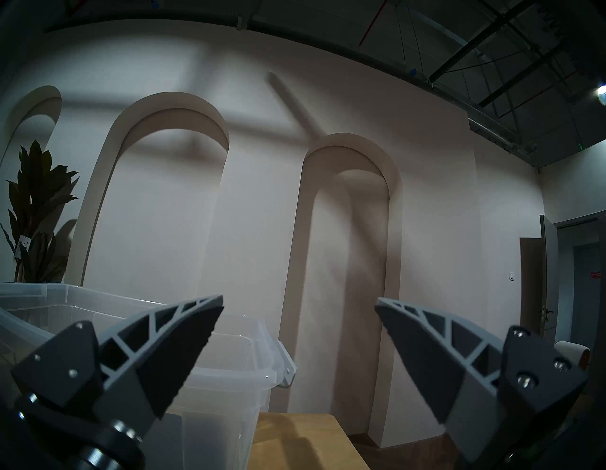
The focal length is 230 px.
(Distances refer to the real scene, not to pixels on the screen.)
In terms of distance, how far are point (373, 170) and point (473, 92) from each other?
2890 millimetres

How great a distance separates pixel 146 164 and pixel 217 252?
0.83 meters

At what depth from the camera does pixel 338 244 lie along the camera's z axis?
1.70 meters

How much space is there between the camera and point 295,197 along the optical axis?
1.48 metres

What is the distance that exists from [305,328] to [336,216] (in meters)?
0.84

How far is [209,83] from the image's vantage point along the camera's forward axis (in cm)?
148.4

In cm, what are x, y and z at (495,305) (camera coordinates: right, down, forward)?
(193.4, 70.1, 199.0)

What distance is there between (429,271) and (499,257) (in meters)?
1.20

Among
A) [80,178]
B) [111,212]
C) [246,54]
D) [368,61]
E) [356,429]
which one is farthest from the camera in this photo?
[368,61]

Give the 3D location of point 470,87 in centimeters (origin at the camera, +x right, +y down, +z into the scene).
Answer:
(264.9, -228.3, 301.4)

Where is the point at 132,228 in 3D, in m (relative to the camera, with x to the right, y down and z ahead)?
(-1.075, -0.037, 1.378)

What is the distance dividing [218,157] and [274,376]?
1.65 meters

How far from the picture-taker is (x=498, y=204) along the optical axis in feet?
7.41

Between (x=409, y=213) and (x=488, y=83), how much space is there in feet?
11.25

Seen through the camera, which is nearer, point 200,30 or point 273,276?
point 273,276

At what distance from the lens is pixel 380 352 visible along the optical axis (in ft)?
5.26

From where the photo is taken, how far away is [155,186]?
1.46 metres

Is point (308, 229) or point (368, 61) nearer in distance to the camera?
point (308, 229)

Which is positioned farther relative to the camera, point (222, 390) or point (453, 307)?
point (453, 307)

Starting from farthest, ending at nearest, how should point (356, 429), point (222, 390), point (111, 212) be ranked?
point (356, 429) → point (111, 212) → point (222, 390)

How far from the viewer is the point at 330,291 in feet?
5.33

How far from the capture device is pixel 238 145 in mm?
1456

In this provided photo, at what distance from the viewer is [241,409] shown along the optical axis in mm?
177
